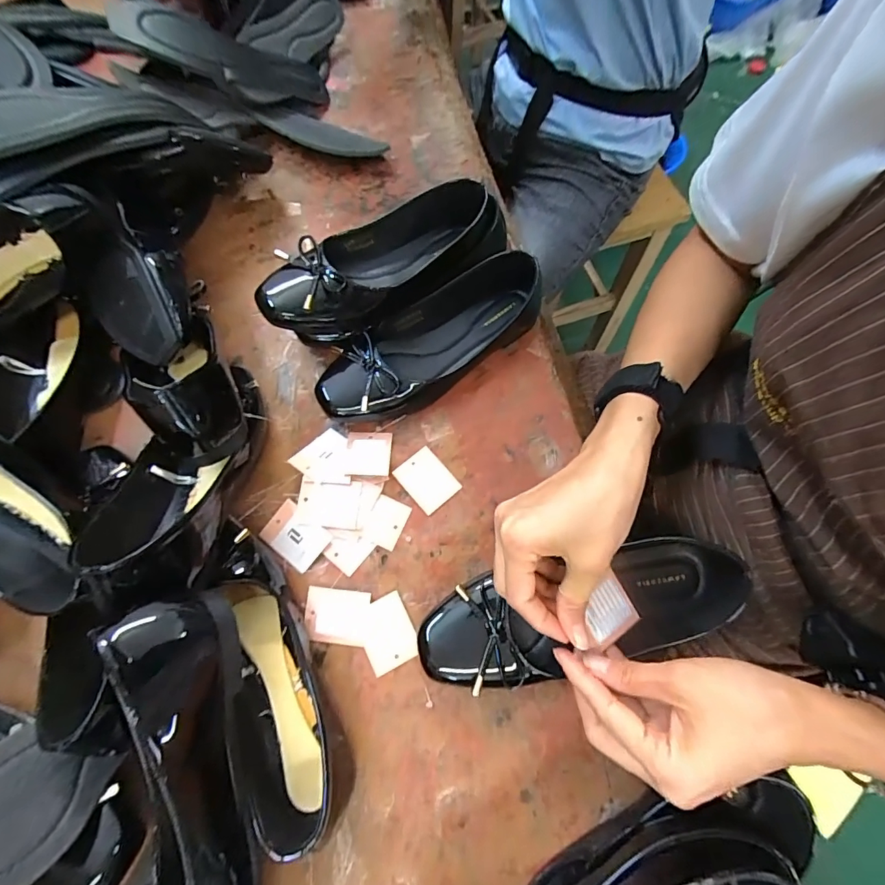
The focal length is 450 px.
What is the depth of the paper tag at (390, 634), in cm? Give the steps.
Opposite edges: (372, 602), (401, 665)
Physical size across the view ≈ 5.4 cm
Apparent size = √((401 - 372)² + (665 - 602)²) = 69 px
Depth = focal length × physical size / apparent size = 450 × 5.4 / 69 = 35.2 cm
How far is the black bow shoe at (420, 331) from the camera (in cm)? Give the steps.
Opposite edges: (319, 405), (540, 274)
Physical size across the view ≈ 23.6 cm
Apparent size = √((540 - 319)² + (405 - 274)²) = 257 px
Depth = focal length × physical size / apparent size = 450 × 23.6 / 257 = 41.3 cm
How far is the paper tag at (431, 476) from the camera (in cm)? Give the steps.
Opposite edges: (408, 458), (446, 503)
Physical size across the view ≈ 5.1 cm
Apparent size = √((446 - 408)² + (503 - 458)²) = 59 px
Depth = focal length × physical size / apparent size = 450 × 5.1 / 59 = 38.9 cm
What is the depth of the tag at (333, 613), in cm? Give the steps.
Opposite edges: (304, 612), (367, 620)
Physical size across the view ≈ 5.0 cm
Apparent size = √((367 - 304)² + (620 - 612)²) = 64 px
Depth = focal length × physical size / apparent size = 450 × 5.0 / 64 = 35.2 cm
